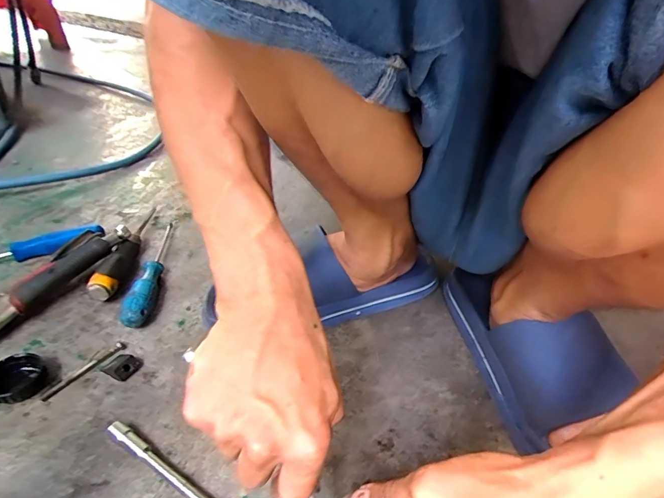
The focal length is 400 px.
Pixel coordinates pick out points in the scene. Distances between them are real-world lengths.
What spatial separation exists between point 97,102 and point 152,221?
2.068 ft

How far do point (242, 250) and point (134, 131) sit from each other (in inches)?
31.04

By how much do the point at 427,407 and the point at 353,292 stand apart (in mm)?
144

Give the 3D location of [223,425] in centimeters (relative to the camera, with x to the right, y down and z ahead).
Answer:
(-5.9, 9.8, 22.3)

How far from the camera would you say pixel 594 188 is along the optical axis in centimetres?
16.1

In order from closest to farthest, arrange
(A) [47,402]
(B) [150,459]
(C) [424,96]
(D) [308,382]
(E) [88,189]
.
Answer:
(C) [424,96] < (D) [308,382] < (B) [150,459] < (A) [47,402] < (E) [88,189]

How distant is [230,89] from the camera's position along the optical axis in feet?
0.921

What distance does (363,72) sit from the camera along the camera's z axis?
0.174 meters

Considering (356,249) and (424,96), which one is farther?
(356,249)

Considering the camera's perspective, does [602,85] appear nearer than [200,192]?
Yes

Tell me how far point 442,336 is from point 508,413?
112 millimetres

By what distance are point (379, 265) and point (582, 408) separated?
219 mm

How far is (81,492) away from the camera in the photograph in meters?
0.309

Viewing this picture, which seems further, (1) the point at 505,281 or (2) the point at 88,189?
(2) the point at 88,189

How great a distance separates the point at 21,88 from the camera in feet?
3.169

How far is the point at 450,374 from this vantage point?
0.402m

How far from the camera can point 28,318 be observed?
0.436 m

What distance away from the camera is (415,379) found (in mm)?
398

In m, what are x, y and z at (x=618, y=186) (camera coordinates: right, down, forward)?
(0.110, -0.024, 0.150)

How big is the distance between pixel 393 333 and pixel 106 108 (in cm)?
95.1

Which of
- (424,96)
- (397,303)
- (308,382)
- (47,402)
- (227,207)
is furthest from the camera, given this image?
(397,303)

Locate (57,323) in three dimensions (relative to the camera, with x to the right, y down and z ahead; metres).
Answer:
(-0.292, 0.080, 0.442)

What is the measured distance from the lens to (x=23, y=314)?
16.96 inches
